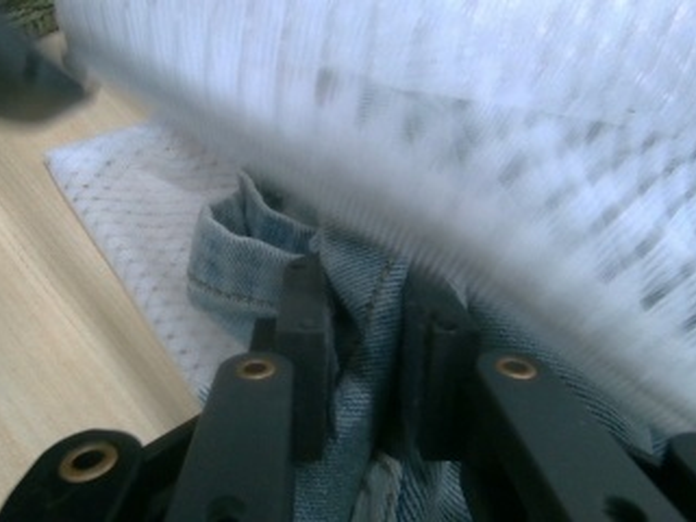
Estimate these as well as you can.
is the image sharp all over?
No, it's soft overall, and the white material in the upper part is noticeably blurred.

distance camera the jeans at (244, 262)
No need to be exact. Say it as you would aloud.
Thirteen centimetres

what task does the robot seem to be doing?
It looks to be moving a denim item into or out of a white mesh-like bag or cover.

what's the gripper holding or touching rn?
blue denim fabric

